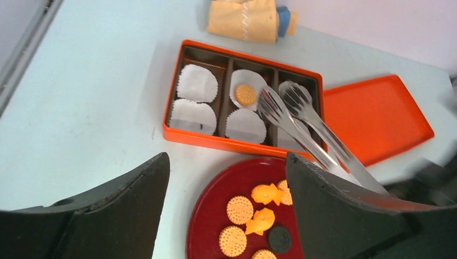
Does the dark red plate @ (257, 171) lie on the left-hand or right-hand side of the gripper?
right
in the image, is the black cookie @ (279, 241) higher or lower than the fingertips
Lower
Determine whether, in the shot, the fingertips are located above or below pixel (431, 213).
Above
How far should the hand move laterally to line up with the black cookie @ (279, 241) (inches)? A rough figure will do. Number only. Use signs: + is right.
4
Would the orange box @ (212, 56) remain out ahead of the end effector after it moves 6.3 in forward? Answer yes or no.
Yes
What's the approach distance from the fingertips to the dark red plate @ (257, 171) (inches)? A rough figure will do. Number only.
6
